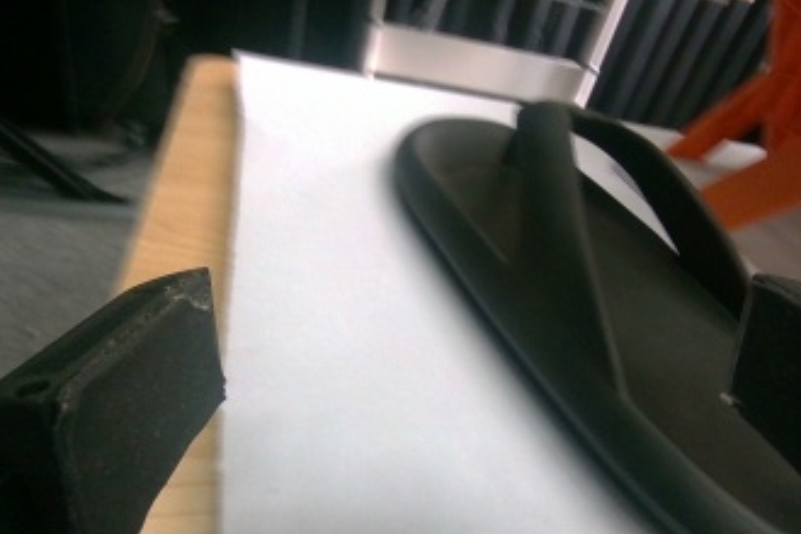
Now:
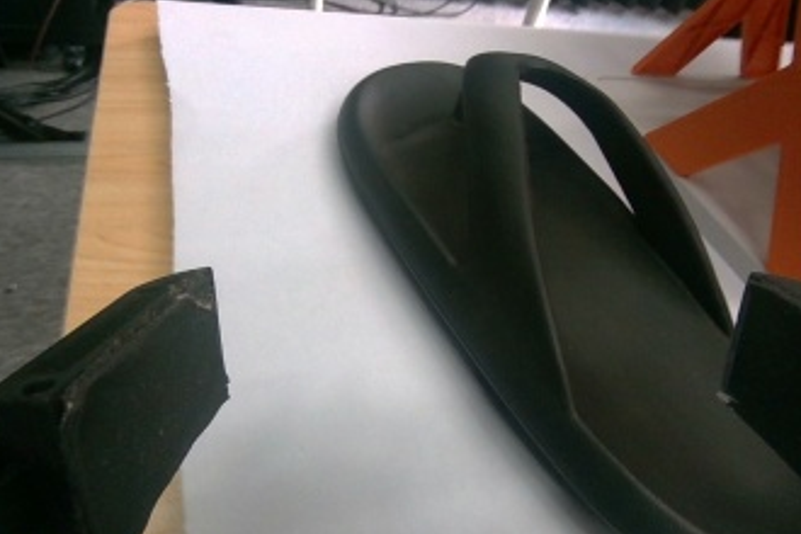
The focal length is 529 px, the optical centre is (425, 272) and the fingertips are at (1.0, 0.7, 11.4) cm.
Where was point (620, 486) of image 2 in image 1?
[674, 468]
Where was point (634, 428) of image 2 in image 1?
[686, 423]
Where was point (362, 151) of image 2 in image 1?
[419, 174]
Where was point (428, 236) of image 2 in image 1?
[479, 239]
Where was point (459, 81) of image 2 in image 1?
[508, 137]
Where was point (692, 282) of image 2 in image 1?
[733, 305]
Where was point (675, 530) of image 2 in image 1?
[735, 515]
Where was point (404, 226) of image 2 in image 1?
[453, 233]
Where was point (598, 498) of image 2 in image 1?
[650, 483]
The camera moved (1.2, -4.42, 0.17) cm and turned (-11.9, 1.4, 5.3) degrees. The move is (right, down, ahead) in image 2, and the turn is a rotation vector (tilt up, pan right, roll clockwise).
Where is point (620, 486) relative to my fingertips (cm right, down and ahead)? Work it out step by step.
In image 1: (674, 468)
Lens distortion: small
With the camera's turn undone = (674, 468) rotated by (11.9, -1.4, -5.3) degrees = (658, 328)
Parallax in y = 328 - 486 = -158 px
Pixels from centre = 328 - 272 = 56 px
Depth = (focal length × move down - pixels from centre × move ahead) / parallax = (529 × (-4.42) - 56 × 0.17) / (-158) = (-2338.18 - 9.52) / (-158) = -2347.7 / (-158) = 14.9 cm
Right of the camera = (x - centre x) × depth / focal length = (620 - 425) × 14.9 / 529 = 5.5 cm
Down from the camera = (y - centre y) × depth / focal length = (486 - 272) × 14.9 / 529 = 6.0 cm
From the fingertips = (right, down, depth) - fingertips = (5.5, 6.0, 14.9) - (1.0, 0.7, 11.4) = (4.5, 5.3, 3.5) cm
Between the fingers? no
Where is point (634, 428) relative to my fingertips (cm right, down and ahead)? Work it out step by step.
In image 1: (686, 423)
Lens distortion: small
With the camera's turn undone = (686, 423) rotated by (11.9, -1.4, -5.3) degrees = (670, 286)
Parallax in y = 286 - 428 = -142 px
Pixels from centre = 286 - 272 = 14 px
Depth = (focal length × move down - pixels from centre × move ahead) / parallax = (529 × (-4.42) - 14 × 0.17) / (-142) = (-2338.18 - 2.38) / (-142) = -2340.56 / (-142) = 16.5 cm
Right of the camera = (x - centre x) × depth / focal length = (634 - 425) × 16.5 / 529 = 6.5 cm
Down from the camera = (y - centre y) × depth / focal length = (428 - 272) × 16.5 / 529 = 4.9 cm
From the fingertips = (right, down, depth) - fingertips = (6.5, 4.9, 16.5) - (1.0, 0.7, 11.4) = (5.5, 4.2, 5.1) cm
Between the fingers? no
